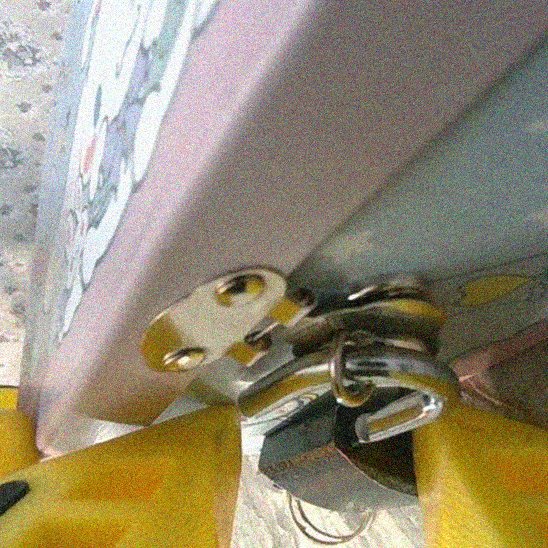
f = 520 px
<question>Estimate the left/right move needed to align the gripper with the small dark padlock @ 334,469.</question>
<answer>0.1 cm right</answer>
